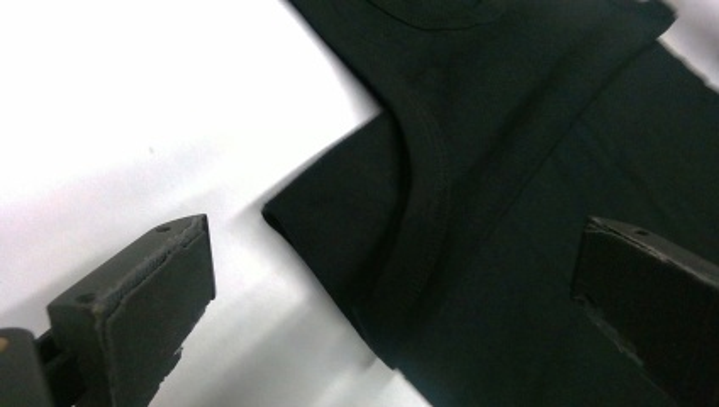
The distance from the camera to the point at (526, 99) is 215mm.
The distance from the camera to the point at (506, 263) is 164mm.
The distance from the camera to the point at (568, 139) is 214mm.
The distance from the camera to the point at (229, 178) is 139mm.
